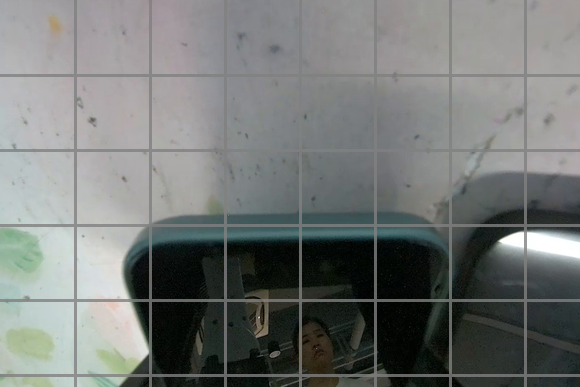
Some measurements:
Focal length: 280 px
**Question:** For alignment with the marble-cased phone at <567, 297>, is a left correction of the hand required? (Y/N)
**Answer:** N.

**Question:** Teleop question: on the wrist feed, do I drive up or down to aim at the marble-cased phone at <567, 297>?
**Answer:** Up.

